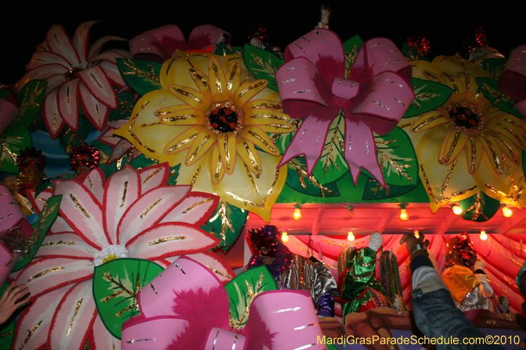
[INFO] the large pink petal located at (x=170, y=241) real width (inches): 8.0
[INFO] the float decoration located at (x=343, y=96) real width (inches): 43.9
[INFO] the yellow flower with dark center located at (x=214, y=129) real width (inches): 45.0
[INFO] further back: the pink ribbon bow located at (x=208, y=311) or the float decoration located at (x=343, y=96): float decoration
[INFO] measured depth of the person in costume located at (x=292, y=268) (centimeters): 312.8
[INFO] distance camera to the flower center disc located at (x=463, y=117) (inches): 118.6
